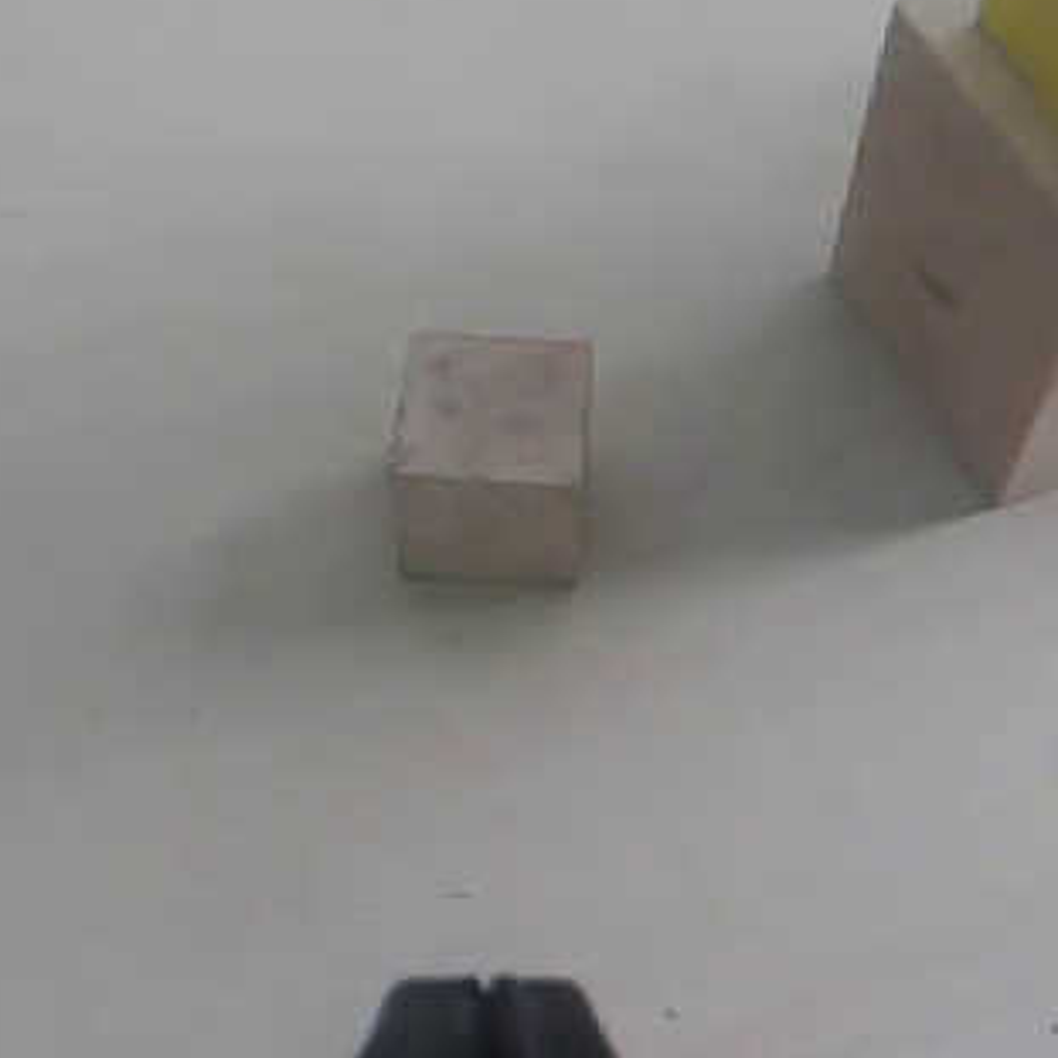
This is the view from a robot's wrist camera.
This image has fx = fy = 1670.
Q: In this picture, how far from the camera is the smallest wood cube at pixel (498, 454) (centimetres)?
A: roughly 34.3 centimetres
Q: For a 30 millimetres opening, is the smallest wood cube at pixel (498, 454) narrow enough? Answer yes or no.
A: no
